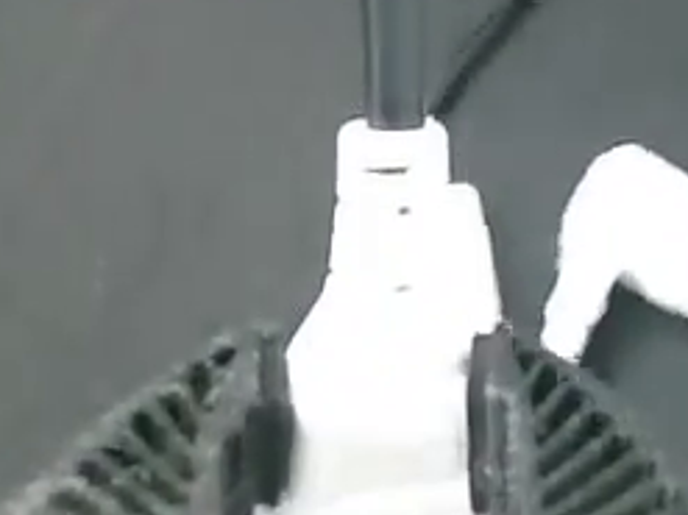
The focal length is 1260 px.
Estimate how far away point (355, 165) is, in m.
0.129
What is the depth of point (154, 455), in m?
0.108
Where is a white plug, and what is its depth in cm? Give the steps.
Position in the image: (650, 229)
Edge pixels: (629, 146), (672, 310)
Apparent span = sqrt((672 - 629)^2 + (310 - 146)^2) = 170 px
Physical span: about 4.3 cm
Distance = focal length * physical span / apparent span = 1260 * 4.3 / 170 = 31.9 cm
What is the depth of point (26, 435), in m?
0.330
